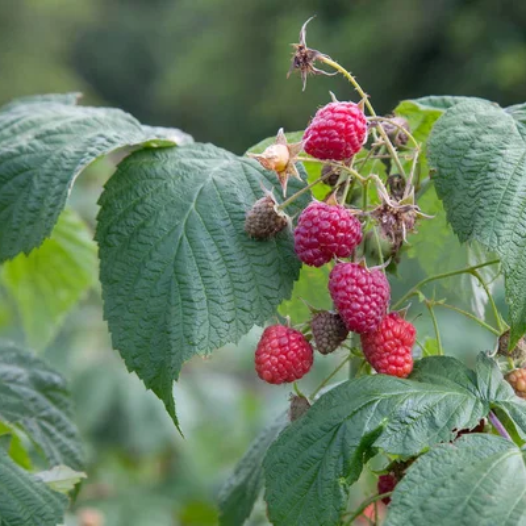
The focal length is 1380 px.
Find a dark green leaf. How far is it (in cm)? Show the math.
Pixel: (188, 258)
Edges: (175, 421), (209, 145)
Size in pixels = sqrt((209 - 175)^2 + (421 - 145)^2) = 278 px
True size: about 8.0 cm
Distance = focal length * true size / size in pixels = 1380 * 8.0 / 278 = 39.7 cm
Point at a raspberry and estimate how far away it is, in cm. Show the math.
Pixel: (359, 296)
Edges: (343, 263), (374, 329)
Size in pixels = sqrt((374 - 343)^2 + (329 - 263)^2) = 73 px
True size: about 2.1 cm
Distance = focal length * true size / size in pixels = 1380 * 2.1 / 73 = 39.7 cm
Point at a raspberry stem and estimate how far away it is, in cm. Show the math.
Pixel: (368, 107)
Edges: (326, 55), (410, 182)
Size in pixels = sqrt((410 - 326)^2 + (182 - 55)^2) = 152 px
True size: about 4.4 cm
Distance = focal length * true size / size in pixels = 1380 * 4.4 / 152 = 39.9 cm
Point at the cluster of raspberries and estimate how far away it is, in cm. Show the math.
Pixel: (346, 276)
Edges: (322, 108), (335, 347)
Size in pixels = sqrt((335 - 322)^2 + (347 - 108)^2) = 239 px
True size: about 6.9 cm
Distance = focal length * true size / size in pixels = 1380 * 6.9 / 239 = 39.8 cm
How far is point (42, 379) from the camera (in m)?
0.478
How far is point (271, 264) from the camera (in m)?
0.399
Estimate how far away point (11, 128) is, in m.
0.447
